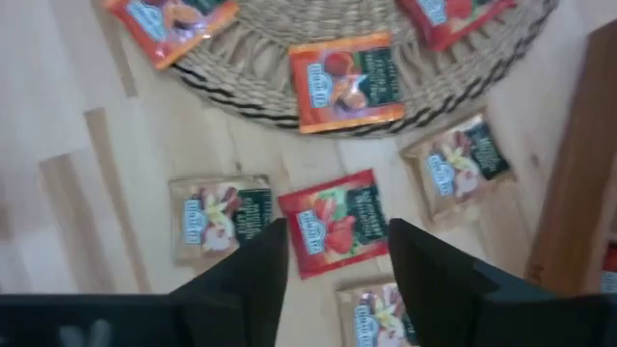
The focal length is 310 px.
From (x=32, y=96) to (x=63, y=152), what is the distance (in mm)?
49

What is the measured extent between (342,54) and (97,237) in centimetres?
22.8

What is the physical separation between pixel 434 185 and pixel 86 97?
0.272m

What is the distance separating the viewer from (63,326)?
37 millimetres

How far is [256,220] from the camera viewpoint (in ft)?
0.763

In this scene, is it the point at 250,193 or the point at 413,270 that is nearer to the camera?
the point at 413,270

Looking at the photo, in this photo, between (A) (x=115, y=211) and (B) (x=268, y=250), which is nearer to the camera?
(B) (x=268, y=250)

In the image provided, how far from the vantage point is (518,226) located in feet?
0.794

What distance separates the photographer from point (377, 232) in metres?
0.238

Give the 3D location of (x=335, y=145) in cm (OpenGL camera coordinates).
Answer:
(1.9, 2.3, -23.9)

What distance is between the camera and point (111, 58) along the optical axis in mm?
237

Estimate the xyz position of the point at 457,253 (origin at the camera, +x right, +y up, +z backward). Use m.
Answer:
(0.037, -0.019, -0.078)

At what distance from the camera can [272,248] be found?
0.080 meters

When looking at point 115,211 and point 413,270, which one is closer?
point 413,270

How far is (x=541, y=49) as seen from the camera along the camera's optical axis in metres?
0.245

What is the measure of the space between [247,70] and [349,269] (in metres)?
0.168

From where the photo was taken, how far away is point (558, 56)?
0.807ft
